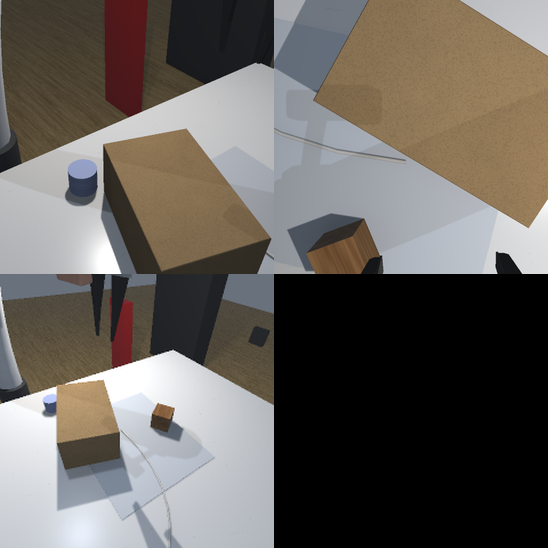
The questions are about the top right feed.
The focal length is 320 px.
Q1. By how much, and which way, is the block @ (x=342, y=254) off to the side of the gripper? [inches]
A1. 3.5 inches to the left.

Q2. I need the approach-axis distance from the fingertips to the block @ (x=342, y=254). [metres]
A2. 0.177 metres.

